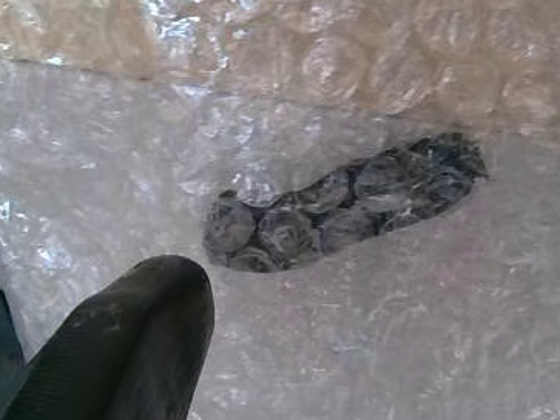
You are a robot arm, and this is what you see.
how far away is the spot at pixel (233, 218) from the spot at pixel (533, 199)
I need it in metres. Approximately 0.056 m.
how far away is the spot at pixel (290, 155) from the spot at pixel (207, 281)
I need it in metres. Approximately 0.026 m.
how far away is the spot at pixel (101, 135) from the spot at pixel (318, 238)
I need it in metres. Approximately 0.044 m.
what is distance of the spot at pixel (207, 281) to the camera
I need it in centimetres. Approximately 10.6 cm.
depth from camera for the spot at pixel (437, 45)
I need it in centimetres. Approximately 9.9 cm.
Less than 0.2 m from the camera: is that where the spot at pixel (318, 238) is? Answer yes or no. Yes.
